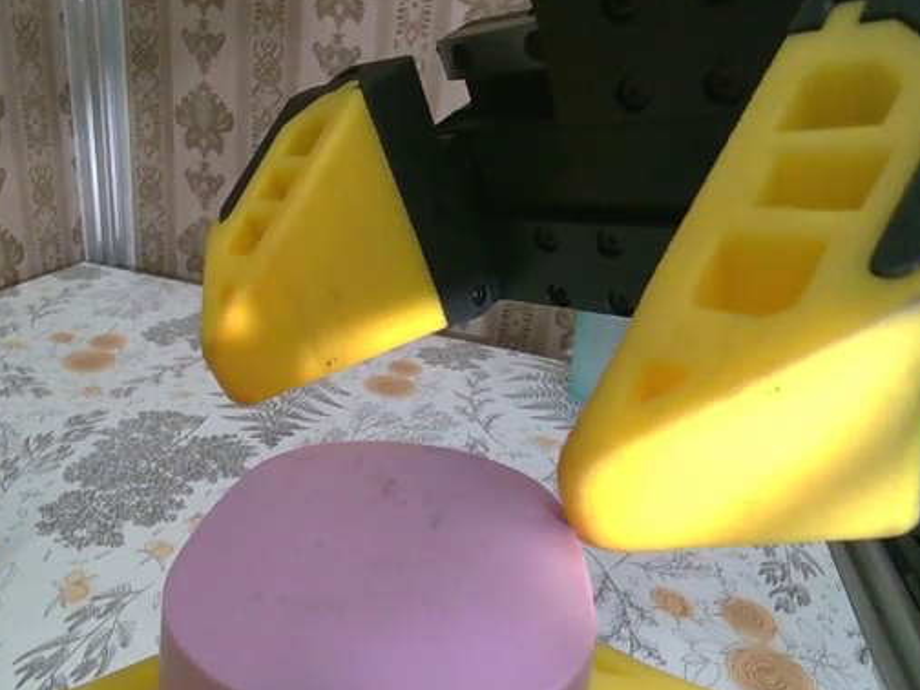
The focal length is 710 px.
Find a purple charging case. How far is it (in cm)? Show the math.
Pixel: (376, 636)
Edge pixels: (161, 648), (592, 648)
Size in the image = 592 - 161 = 431 px
Actual size ~ 3.4 cm
Distance from the camera = focal length * actual size / size in the image = 710 * 3.4 / 431 = 5.6 cm
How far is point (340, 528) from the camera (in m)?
0.067
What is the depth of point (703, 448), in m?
0.070
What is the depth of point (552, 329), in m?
0.702
